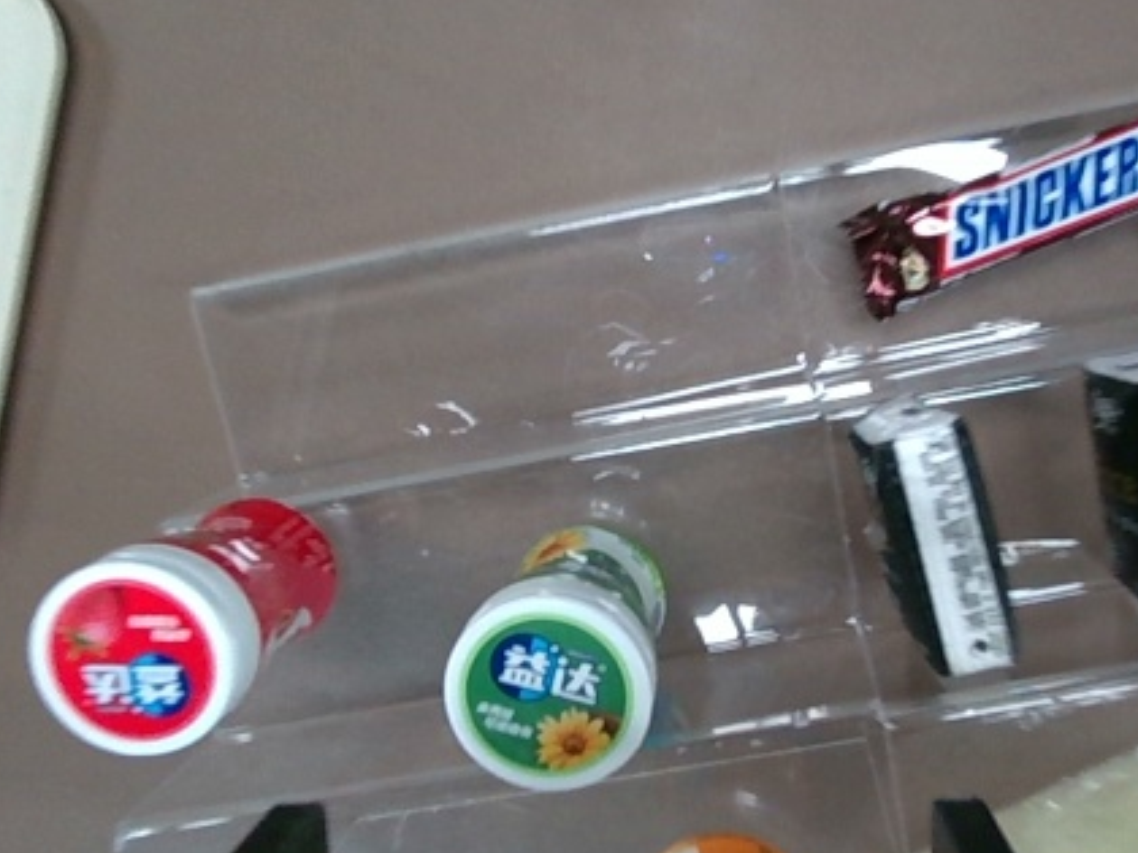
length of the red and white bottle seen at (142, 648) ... 10 centimeters.
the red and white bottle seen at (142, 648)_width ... 5 centimeters.
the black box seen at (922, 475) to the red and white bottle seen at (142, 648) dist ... 21 centimeters.
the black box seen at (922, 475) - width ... 3 centimeters.
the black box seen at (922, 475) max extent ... 8 centimeters.
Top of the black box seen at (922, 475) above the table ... 14 centimeters.
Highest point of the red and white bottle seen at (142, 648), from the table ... 17 centimeters.
